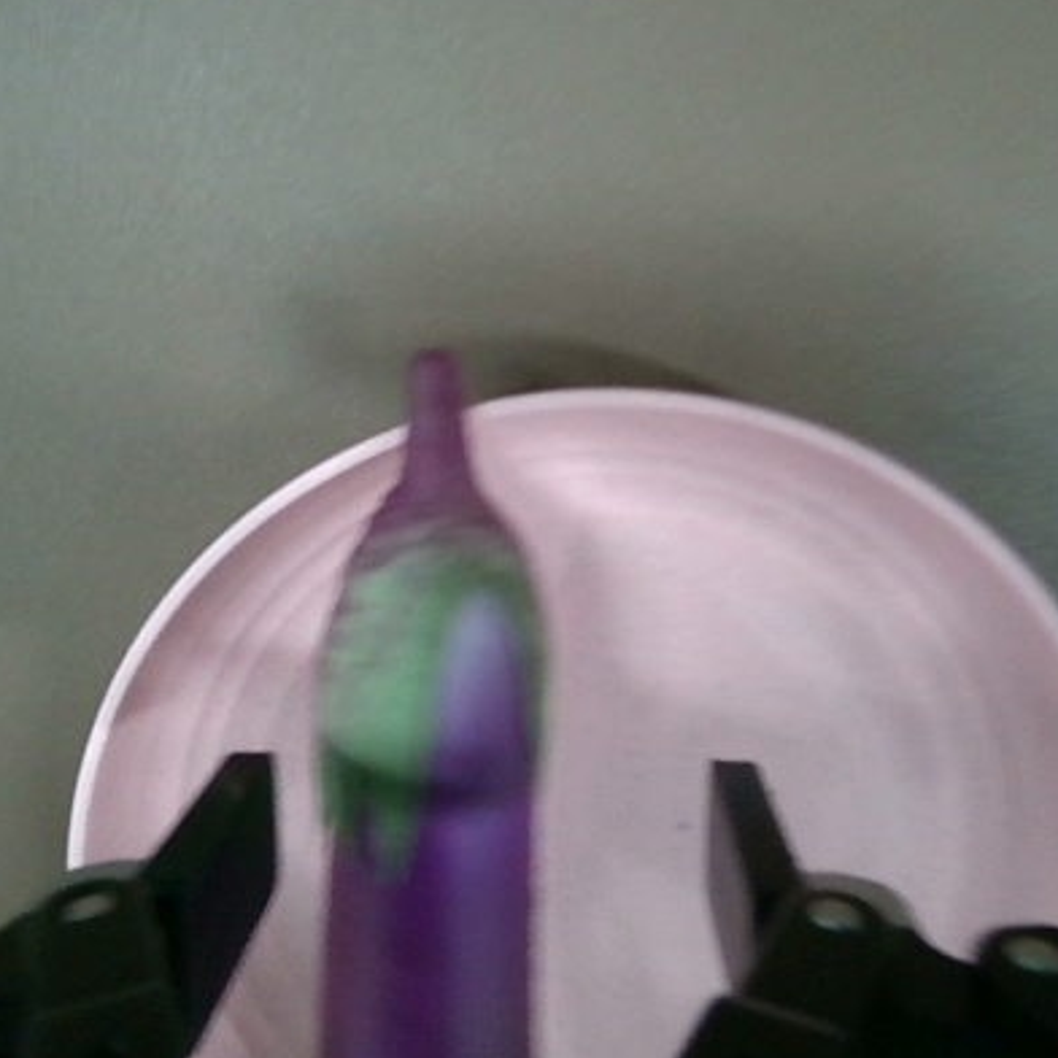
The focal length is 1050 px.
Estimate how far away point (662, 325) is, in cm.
20.1
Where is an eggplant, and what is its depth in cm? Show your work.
Location: (441, 762)
Endpoints: (319, 719), (541, 719)
Size in the image = 541 − 319 = 222 px
Physical size ≈ 3.4 cm
Depth = focal length × physical size / size in the image = 1050 × 3.4 / 222 = 16.1 cm
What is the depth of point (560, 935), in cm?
21.4
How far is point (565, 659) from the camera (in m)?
0.204
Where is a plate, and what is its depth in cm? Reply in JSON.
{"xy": [846, 627], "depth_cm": 20.2}
